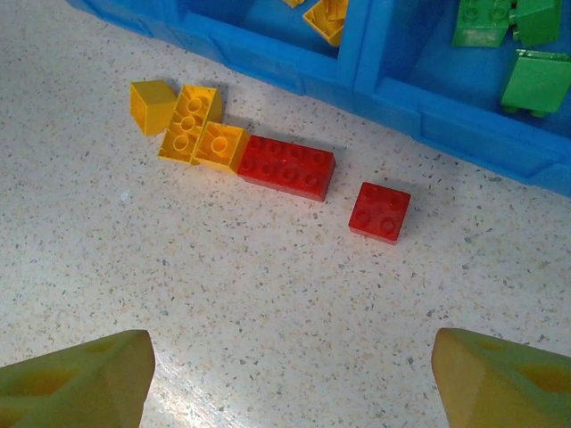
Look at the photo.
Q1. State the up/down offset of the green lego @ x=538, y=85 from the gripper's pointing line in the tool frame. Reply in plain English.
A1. The up/down offset of the green lego @ x=538, y=85 from the tool axis, in the tool frame, is 52 millimetres up.

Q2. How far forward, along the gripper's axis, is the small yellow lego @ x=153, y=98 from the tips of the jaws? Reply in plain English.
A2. Projected onto the approach axis, the distance from the fingertips to the small yellow lego @ x=153, y=98 comes to 226 millimetres.

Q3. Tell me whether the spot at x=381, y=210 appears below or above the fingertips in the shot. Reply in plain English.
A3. The spot at x=381, y=210 appears above the fingertips in the shot.

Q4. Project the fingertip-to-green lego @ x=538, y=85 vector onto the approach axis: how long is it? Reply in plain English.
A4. To be level with the green lego @ x=538, y=85, the gripper must still advance 154 millimetres.

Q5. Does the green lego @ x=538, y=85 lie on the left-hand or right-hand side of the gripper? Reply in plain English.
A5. The side of the gripper that the green lego @ x=538, y=85 is on is the right.

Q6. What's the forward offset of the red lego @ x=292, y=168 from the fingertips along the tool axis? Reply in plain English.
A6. The approach depth from the fingertips to the red lego @ x=292, y=168 is about 162 millimetres.

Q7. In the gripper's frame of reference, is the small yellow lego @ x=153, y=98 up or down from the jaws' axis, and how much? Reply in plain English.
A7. For the arm to point straight at the small yellow lego @ x=153, y=98, its up/down shift in gripper coordinates is 34 millimetres up.

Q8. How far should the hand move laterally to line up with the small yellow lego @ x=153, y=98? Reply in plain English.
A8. With respect to the gripper tips, the lateral displacement of the small yellow lego @ x=153, y=98 is 110 millimetres left.

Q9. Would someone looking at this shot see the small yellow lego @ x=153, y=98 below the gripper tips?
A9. No.

